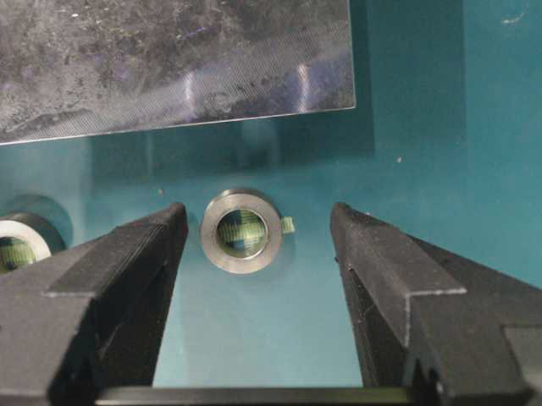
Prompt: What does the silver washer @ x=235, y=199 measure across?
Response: 2.5 cm

